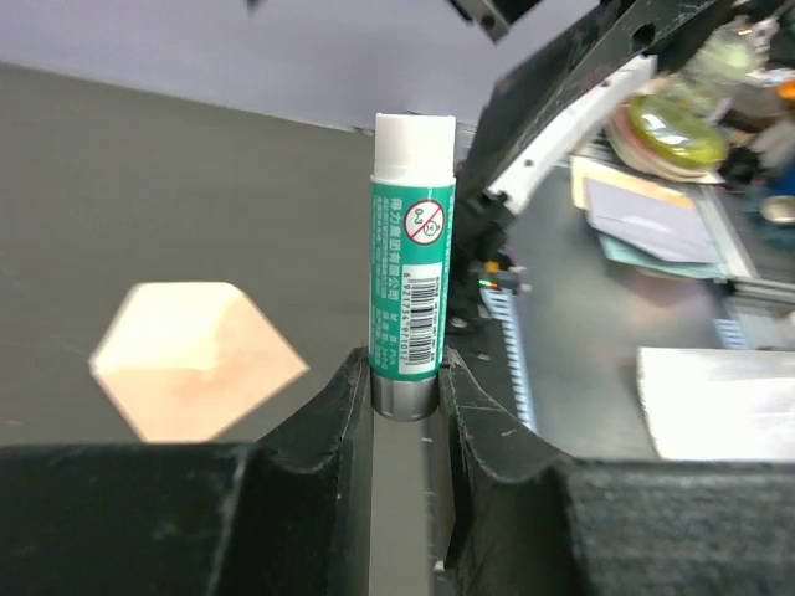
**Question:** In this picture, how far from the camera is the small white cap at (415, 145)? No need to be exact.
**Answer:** 0.10 meters

